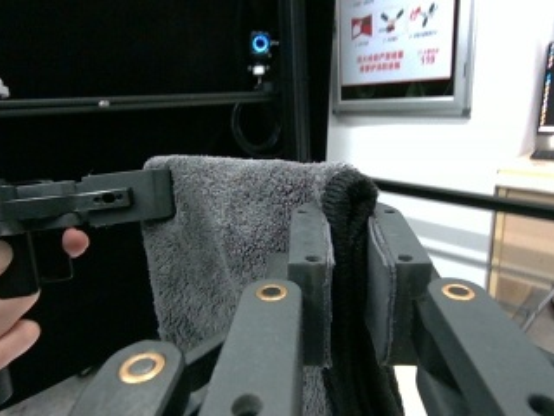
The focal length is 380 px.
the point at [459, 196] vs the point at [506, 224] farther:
the point at [506, 224]
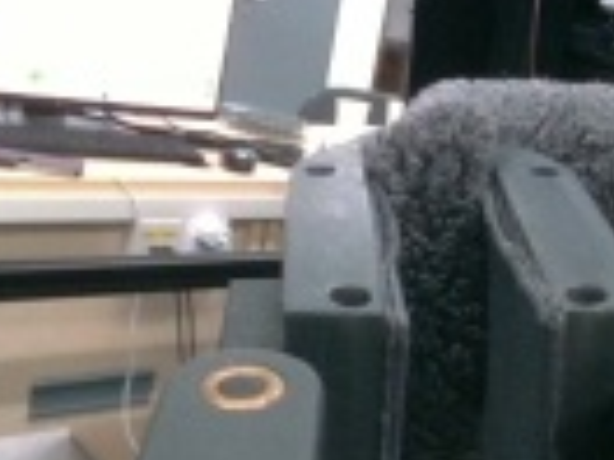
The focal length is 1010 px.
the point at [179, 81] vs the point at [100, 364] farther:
the point at [179, 81]
